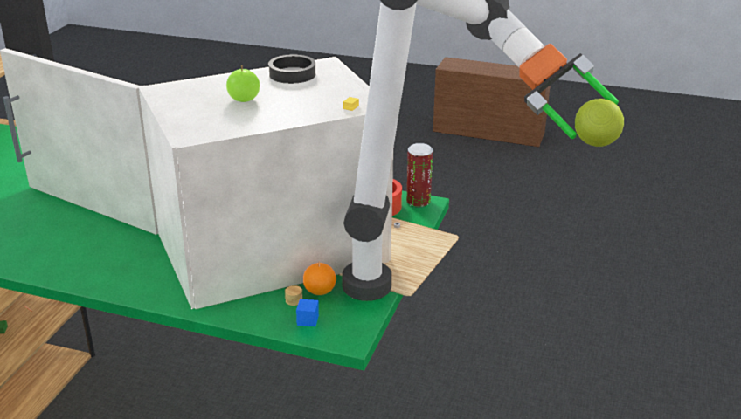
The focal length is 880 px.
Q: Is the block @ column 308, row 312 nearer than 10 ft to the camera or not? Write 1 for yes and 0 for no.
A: 1
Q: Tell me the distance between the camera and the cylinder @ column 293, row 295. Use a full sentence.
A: The camera is separated from the cylinder @ column 293, row 295 by 5 ft.
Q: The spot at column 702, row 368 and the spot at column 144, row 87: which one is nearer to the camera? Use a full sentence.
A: Weighing the spot at column 702, row 368 against the spot at column 144, row 87 for camera distance, the nearer is the spot at column 144, row 87.
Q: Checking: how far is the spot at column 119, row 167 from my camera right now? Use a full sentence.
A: Relative to the camera, the spot at column 119, row 167 sits at a depth of 6 ft.
